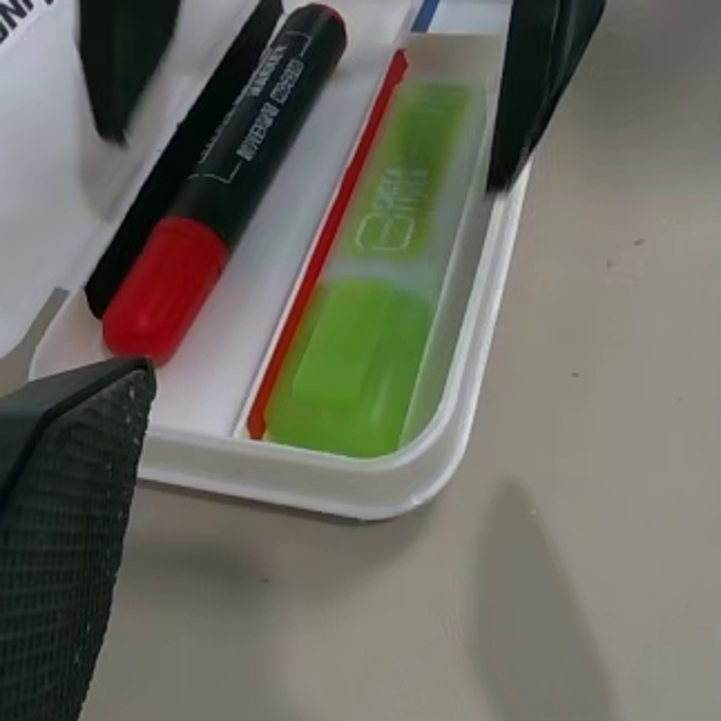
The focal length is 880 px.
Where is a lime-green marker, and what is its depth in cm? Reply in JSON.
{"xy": [344, 382], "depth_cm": 16.7}
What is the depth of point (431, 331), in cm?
17.9
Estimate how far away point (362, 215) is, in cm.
19.9
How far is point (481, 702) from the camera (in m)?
0.143
